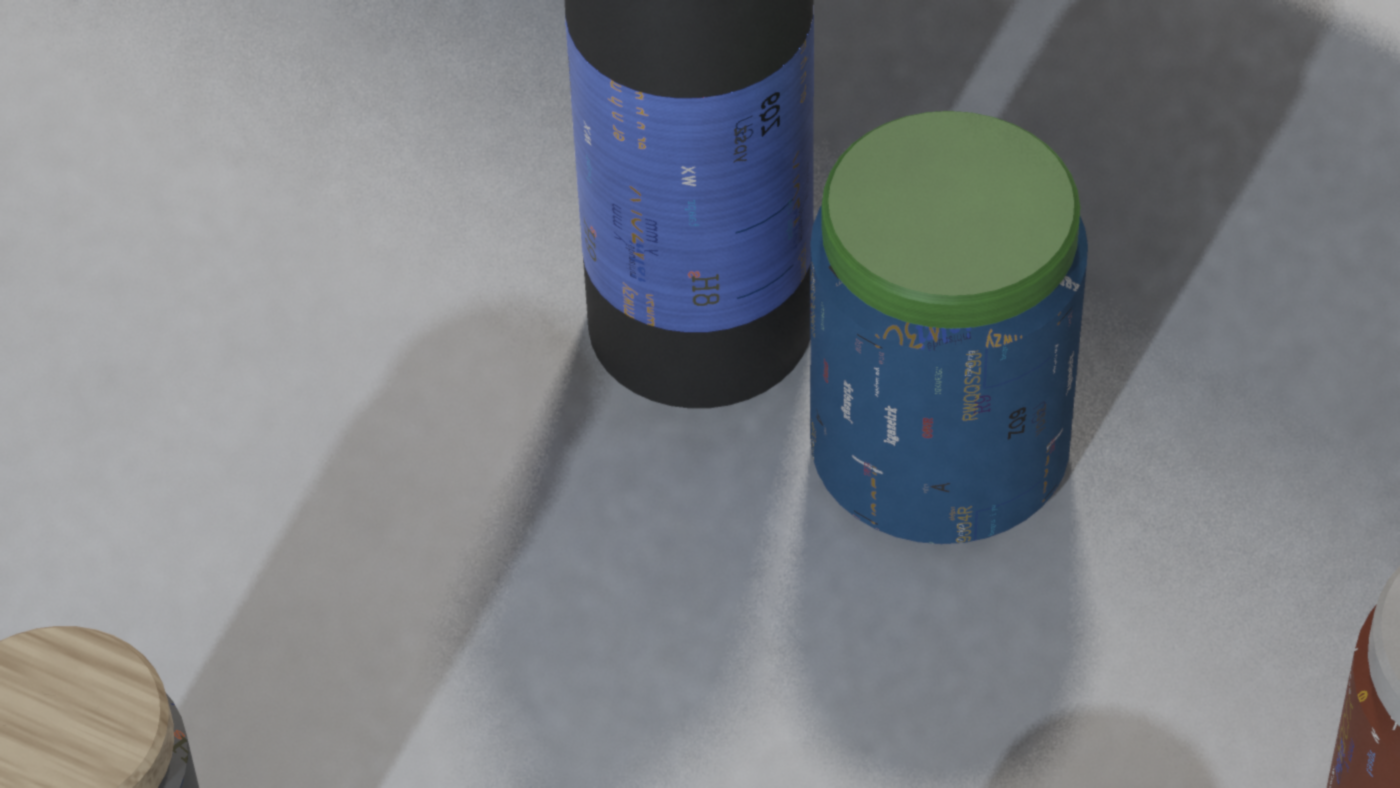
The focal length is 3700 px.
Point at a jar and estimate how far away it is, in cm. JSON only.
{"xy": [945, 326], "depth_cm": 110.2}
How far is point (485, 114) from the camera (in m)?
1.31
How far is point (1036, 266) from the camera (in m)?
1.10
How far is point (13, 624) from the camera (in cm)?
117.8
